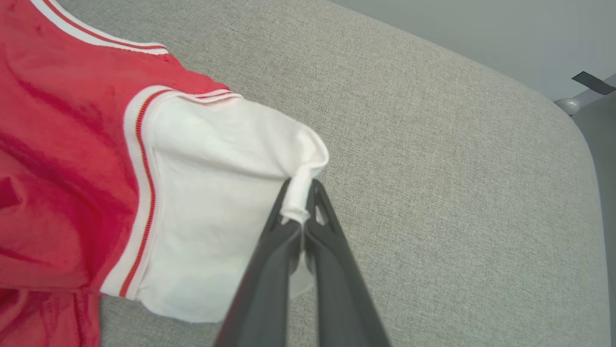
> Estimate how far from the lens the spot at (90, 239) is. (in mm) Use a full sentence.
The depth of the spot at (90, 239) is 147 mm.
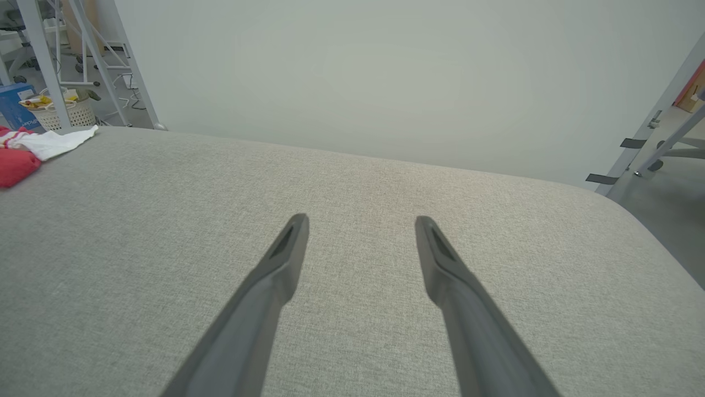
> Estimate how far from the lens the spot at (419, 360) is. (in mm) Use a full sentence.
The depth of the spot at (419, 360) is 200 mm.
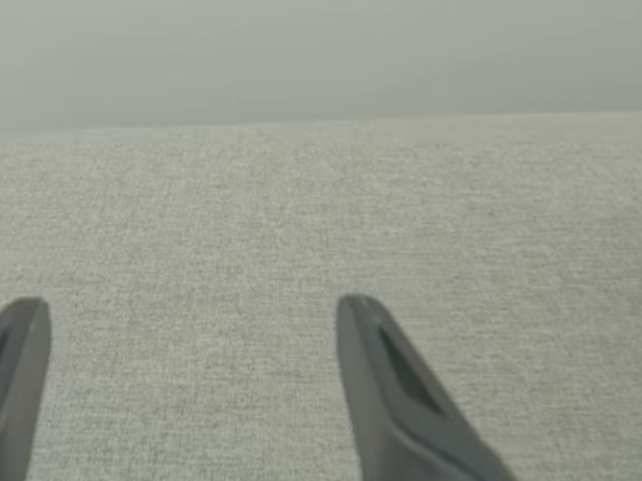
> Estimate how far from the lens the spot at (266, 195) is. (in mm) Use a full sentence.
The depth of the spot at (266, 195) is 316 mm.
